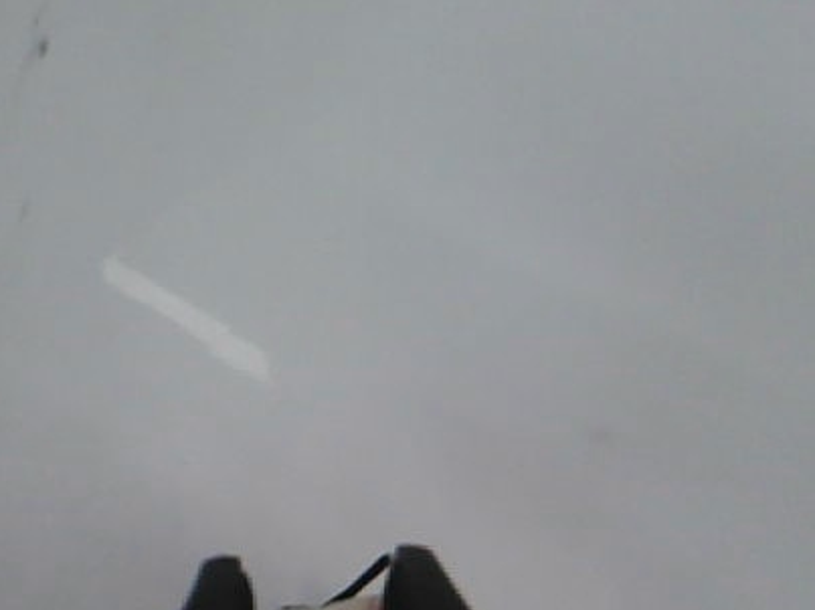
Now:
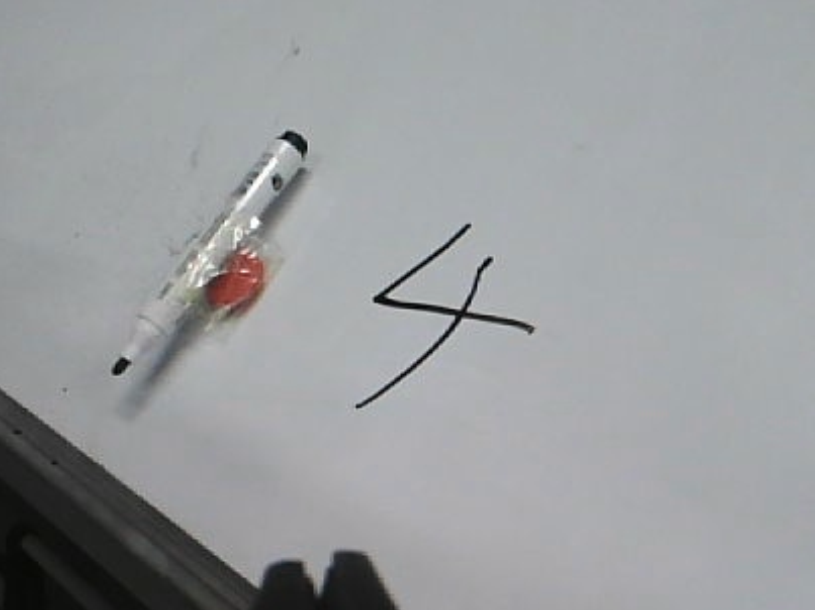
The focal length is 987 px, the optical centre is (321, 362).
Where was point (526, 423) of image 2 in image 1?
out of view
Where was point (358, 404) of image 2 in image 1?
out of view
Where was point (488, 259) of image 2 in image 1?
out of view
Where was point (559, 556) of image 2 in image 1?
out of view
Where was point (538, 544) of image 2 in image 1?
out of view
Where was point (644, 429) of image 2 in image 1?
out of view
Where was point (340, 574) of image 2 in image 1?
on the gripper
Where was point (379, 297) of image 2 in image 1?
out of view
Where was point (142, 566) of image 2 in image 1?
out of view
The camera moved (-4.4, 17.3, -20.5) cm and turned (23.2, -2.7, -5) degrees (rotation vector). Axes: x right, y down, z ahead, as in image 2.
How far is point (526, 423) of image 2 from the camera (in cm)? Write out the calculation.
Same point in image 1: out of view, so can't triangulate
Depth by eye ~ 32.9 cm
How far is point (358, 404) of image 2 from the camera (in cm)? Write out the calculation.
Same point in image 1: out of view, so can't triangulate
Depth by eye ~ 36.4 cm
